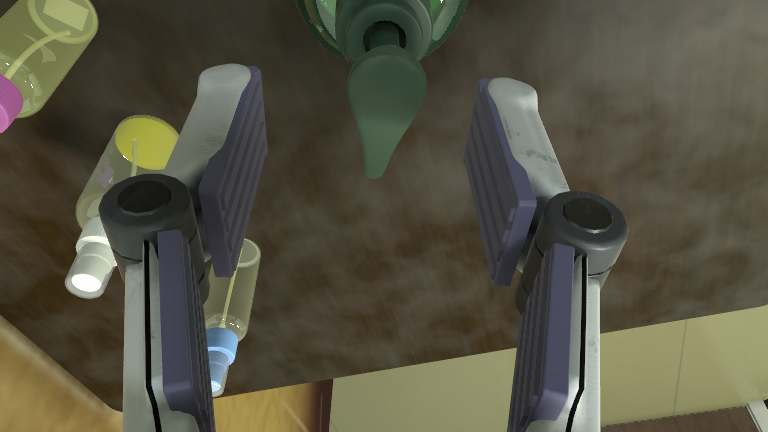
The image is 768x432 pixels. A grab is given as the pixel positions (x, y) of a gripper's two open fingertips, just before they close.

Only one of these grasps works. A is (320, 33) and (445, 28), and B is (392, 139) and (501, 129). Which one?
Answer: A

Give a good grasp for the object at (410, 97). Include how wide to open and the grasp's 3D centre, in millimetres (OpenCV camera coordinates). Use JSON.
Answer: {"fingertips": [[315, 74], [453, 69]], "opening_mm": 43, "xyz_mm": [0, -45, 184]}

